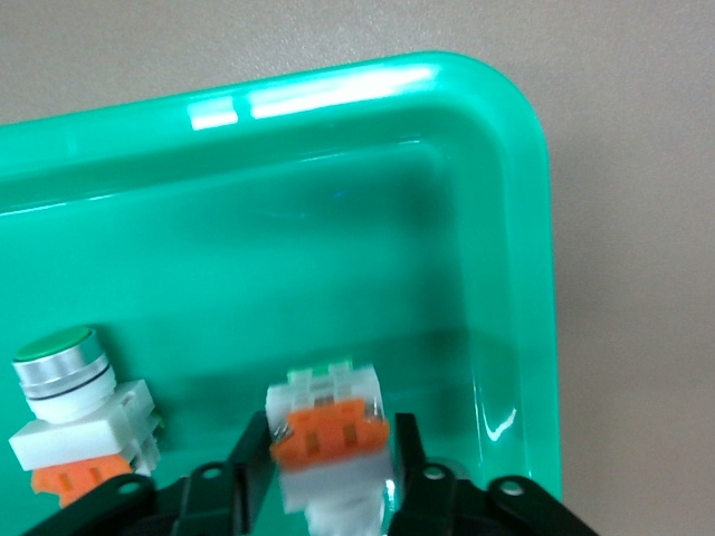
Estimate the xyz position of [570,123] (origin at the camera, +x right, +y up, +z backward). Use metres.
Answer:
(0.076, 0.054, -0.155)

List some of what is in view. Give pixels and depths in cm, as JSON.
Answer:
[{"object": "green button", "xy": [330, 429], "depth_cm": 12.9}, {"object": "green tray", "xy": [336, 223], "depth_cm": 16.4}]

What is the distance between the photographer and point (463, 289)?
0.565 feet

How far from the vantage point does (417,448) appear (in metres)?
0.132

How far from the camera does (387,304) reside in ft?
0.573

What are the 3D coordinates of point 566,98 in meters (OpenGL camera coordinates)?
(0.073, 0.062, -0.153)

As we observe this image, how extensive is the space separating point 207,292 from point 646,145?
0.175 metres

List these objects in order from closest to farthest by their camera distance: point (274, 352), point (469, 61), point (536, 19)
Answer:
point (469, 61) < point (536, 19) < point (274, 352)

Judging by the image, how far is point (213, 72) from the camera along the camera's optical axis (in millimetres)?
147

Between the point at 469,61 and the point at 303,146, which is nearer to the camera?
the point at 469,61

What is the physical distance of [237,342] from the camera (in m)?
0.177

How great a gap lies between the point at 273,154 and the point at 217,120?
0.027m

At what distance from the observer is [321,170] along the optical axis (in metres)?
0.158

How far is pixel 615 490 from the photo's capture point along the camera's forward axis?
20.5 centimetres

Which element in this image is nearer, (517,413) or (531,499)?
(531,499)

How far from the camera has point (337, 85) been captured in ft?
0.414

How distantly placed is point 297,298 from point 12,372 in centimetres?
12.3

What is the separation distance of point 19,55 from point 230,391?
14.2cm
